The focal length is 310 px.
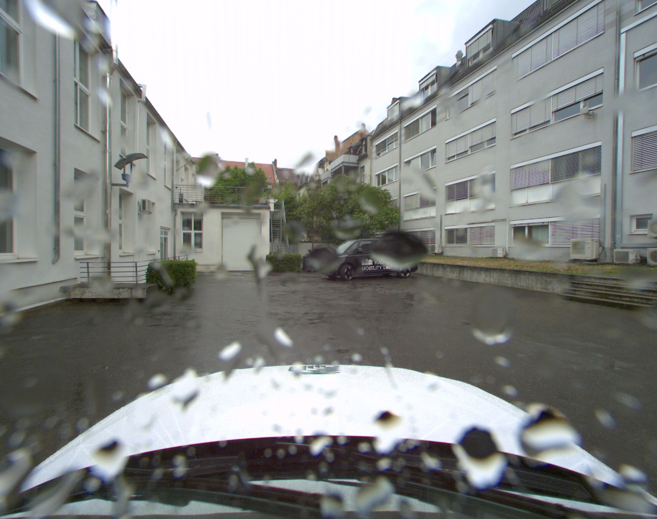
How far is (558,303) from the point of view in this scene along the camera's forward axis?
8.45 metres

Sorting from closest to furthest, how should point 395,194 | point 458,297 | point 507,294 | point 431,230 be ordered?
point 458,297
point 507,294
point 431,230
point 395,194

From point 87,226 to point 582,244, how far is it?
19.2 meters

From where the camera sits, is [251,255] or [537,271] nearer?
[537,271]

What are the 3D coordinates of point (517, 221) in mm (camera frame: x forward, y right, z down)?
(17558, 10272, -2084)

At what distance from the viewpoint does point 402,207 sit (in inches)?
1096

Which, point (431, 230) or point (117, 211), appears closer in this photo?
point (117, 211)

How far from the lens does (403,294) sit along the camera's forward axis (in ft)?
32.0

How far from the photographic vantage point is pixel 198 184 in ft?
86.1

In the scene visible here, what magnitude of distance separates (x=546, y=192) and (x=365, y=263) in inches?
399

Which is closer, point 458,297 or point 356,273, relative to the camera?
point 458,297

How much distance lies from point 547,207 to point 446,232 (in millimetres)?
7300

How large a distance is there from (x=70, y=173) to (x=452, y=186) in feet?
73.0

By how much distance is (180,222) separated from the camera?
59.1 ft

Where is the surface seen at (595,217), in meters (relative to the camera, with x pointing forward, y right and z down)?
(14.14, 11.55, -1.82)

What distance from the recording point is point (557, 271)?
1015 centimetres

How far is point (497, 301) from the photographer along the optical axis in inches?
342

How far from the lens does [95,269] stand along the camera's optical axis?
8.26m

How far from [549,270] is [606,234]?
18.1 ft

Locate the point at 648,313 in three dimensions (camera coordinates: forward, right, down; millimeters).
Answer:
(7340, 7037, 1170)

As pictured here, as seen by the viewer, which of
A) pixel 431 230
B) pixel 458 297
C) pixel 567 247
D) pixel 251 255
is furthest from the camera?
pixel 431 230

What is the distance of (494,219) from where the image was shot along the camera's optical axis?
1883cm

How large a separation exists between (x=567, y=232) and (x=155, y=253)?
19.8 m
